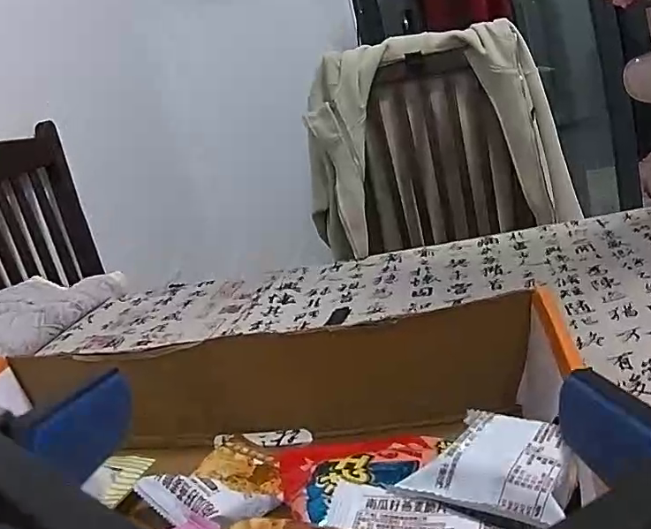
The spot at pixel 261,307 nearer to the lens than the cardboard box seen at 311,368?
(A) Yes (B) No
(B) No

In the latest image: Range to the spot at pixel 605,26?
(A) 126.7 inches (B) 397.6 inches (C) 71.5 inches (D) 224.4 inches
(C) 71.5 inches

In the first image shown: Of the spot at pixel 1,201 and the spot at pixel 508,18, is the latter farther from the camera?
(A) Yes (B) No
(A) Yes

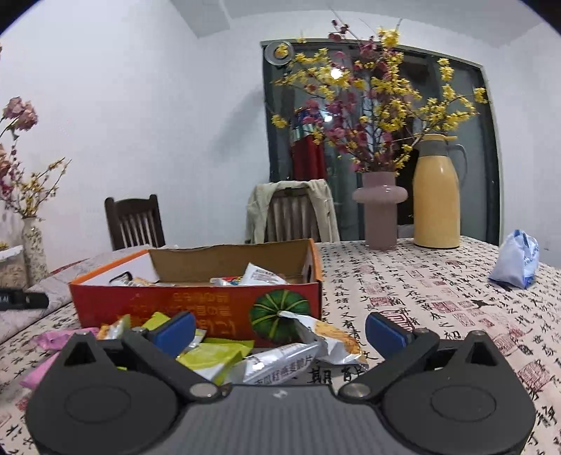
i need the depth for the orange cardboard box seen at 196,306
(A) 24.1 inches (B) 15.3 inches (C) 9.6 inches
(C) 9.6 inches

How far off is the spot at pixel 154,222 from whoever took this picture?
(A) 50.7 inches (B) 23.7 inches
(A) 50.7 inches

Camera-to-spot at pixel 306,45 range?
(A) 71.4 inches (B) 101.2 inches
(A) 71.4 inches

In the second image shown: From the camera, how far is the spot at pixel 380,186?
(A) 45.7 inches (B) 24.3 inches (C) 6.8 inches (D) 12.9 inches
(B) 24.3 inches

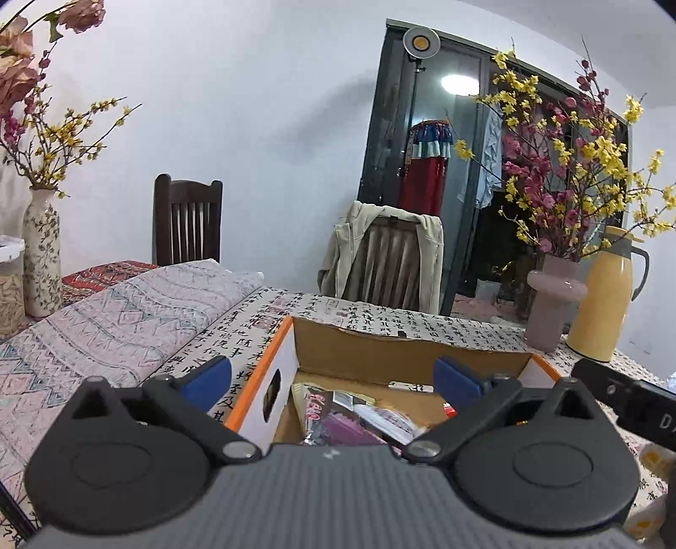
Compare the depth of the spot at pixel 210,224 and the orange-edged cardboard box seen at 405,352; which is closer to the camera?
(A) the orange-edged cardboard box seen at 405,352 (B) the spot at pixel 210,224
(A) the orange-edged cardboard box seen at 405,352

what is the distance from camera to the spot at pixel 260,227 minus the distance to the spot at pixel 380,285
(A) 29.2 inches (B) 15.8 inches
(B) 15.8 inches

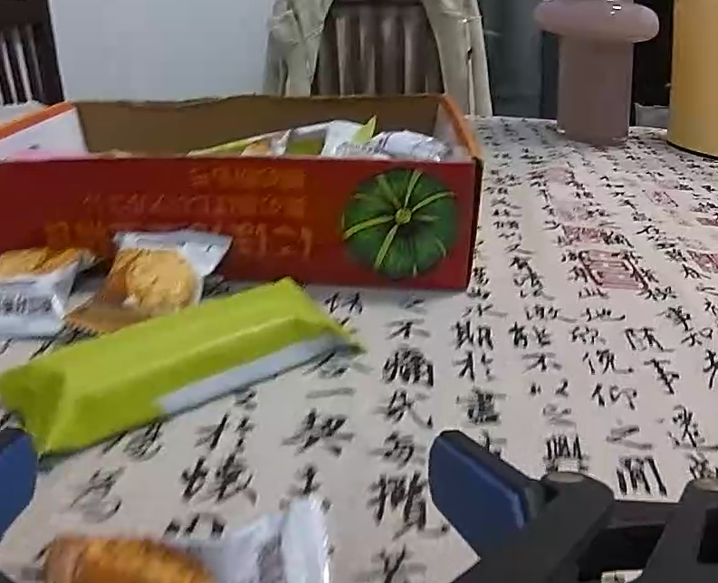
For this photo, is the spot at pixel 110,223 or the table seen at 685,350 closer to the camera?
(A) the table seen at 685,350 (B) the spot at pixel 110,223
(A) the table seen at 685,350

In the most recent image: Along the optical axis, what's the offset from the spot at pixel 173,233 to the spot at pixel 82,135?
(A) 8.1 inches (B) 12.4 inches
(A) 8.1 inches

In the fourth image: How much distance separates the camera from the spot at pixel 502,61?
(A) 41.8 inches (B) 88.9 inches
(B) 88.9 inches

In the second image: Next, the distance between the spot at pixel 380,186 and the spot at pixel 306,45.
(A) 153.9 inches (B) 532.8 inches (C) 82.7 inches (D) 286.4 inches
(C) 82.7 inches

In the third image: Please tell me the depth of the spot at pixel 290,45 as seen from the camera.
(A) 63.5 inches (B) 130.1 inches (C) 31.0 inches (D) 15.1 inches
(A) 63.5 inches

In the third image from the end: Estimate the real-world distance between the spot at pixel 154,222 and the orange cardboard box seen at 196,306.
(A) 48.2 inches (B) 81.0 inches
(A) 48.2 inches

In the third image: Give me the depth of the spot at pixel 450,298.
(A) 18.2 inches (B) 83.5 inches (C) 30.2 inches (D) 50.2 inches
(B) 83.5 inches

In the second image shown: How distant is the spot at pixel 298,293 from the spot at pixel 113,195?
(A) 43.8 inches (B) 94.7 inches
(A) 43.8 inches

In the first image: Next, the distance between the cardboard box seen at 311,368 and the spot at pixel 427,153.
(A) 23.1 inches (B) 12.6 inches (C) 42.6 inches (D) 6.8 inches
(C) 42.6 inches

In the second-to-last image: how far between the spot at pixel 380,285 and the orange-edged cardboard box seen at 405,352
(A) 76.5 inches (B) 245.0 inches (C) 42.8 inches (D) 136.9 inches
(C) 42.8 inches

